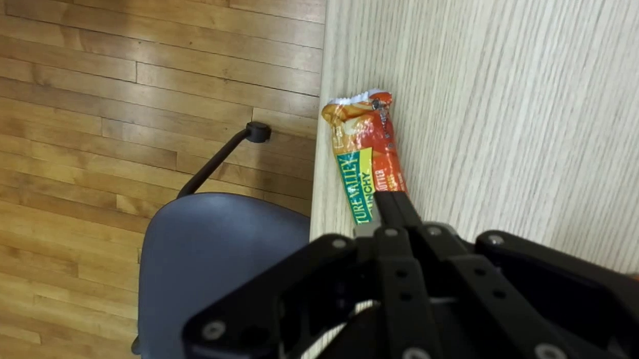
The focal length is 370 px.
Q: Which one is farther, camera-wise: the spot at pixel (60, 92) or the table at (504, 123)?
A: spot at pixel (60, 92)
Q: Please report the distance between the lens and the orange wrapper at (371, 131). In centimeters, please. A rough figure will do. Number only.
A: 24
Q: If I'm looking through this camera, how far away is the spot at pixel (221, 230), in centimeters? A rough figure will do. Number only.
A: 62
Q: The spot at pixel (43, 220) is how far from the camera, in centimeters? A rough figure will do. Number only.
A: 125
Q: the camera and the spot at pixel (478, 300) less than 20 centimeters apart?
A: yes
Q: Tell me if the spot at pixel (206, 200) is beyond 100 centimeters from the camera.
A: no
